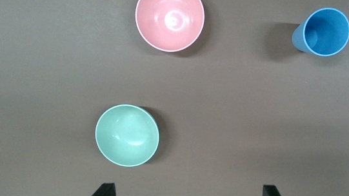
Teleop here, how wide is the green bowl at x=126, y=135 so I can set the jaws? (in cm) Digits only.
Answer: 13.3
How much distance separates the camera from the green bowl at x=126, y=135? (in cm) Digits only.
Answer: 57.1
